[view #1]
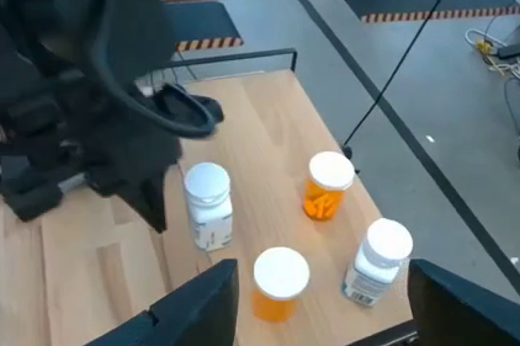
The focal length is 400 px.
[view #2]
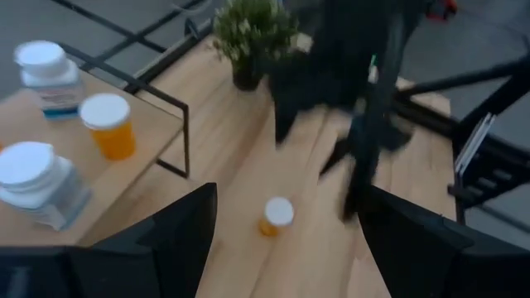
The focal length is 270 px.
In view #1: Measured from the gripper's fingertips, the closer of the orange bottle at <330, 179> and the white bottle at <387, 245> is the white bottle.
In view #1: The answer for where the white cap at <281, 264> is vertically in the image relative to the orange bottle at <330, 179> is down.
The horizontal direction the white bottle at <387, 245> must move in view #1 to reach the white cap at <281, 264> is left.
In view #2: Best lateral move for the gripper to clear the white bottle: right.
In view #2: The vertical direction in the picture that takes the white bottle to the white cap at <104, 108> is up.
